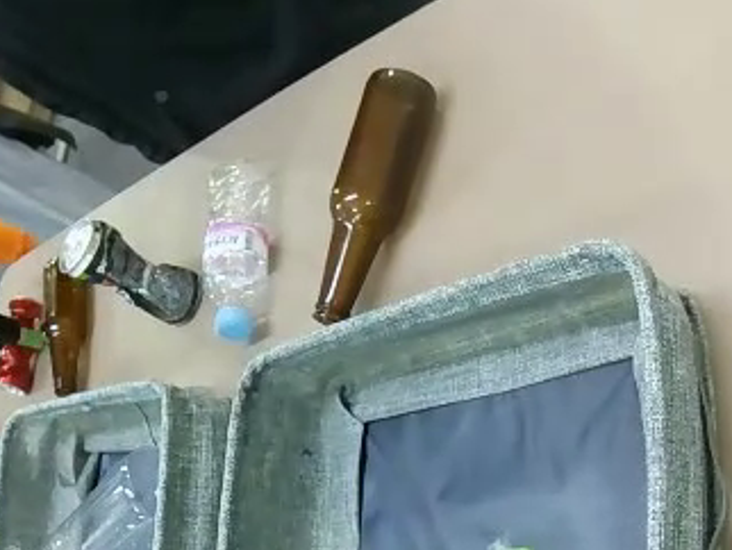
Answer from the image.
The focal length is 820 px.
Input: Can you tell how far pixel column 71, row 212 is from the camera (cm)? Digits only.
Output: 239.1
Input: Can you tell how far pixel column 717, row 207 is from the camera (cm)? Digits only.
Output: 43.0
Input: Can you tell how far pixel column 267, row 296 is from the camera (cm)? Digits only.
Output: 69.8
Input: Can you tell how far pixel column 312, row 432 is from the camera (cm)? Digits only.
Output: 56.0
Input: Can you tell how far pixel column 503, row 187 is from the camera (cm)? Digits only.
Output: 55.0
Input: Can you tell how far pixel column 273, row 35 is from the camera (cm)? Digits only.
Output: 80.1
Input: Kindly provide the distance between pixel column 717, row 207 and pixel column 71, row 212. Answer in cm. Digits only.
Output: 224.5
